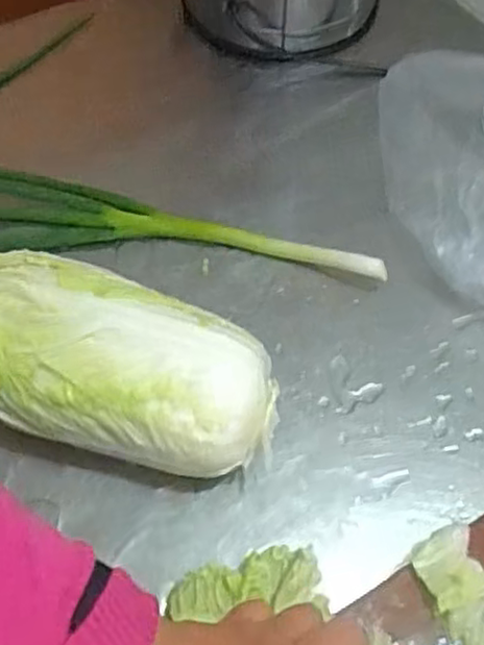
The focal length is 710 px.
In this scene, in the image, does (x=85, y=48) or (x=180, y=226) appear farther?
(x=85, y=48)

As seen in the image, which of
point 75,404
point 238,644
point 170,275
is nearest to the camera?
point 238,644

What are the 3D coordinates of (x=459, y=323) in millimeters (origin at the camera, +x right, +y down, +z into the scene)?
(184, -2, 622)

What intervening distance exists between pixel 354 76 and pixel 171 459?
0.484m

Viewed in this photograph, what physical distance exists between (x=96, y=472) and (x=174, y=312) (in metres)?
0.146

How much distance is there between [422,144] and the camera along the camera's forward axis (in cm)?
63.4

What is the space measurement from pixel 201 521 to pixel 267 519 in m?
0.048

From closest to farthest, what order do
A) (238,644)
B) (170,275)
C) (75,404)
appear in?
(238,644)
(75,404)
(170,275)

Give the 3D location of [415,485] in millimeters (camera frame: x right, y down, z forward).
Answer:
(130, 118, 570)

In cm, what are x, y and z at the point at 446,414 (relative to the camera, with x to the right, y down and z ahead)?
(16.2, 6.9, 59.5)

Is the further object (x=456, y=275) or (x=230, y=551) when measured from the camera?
(x=456, y=275)

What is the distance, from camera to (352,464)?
0.578m

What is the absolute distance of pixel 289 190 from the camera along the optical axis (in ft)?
2.379

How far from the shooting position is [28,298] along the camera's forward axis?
51.0cm

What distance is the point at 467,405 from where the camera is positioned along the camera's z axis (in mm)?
598

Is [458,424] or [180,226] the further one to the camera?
[180,226]

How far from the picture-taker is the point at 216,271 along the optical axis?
64.8 centimetres

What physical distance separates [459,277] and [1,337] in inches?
14.66

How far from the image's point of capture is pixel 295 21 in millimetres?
743

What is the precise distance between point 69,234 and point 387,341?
31.0 centimetres

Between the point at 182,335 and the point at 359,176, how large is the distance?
10.95 inches

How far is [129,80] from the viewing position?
2.752ft

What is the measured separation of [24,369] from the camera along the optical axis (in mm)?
500
